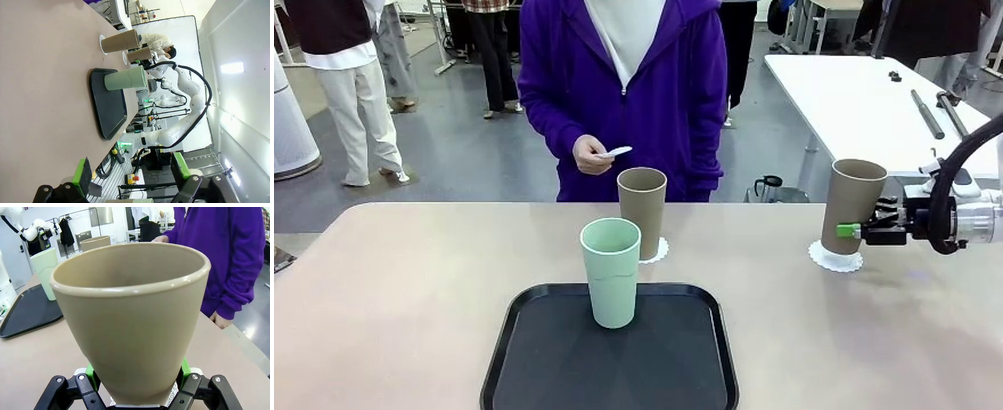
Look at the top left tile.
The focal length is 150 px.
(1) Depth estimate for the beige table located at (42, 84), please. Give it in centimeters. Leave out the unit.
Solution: 27.3
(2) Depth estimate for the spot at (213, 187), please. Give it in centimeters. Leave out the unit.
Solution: 8.4
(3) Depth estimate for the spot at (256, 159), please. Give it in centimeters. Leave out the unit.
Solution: 224.0
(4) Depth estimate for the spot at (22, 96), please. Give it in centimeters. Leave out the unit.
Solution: 21.7
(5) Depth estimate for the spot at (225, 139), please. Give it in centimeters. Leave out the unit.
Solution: 358.5
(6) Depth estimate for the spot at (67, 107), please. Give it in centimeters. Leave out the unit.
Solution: 34.9
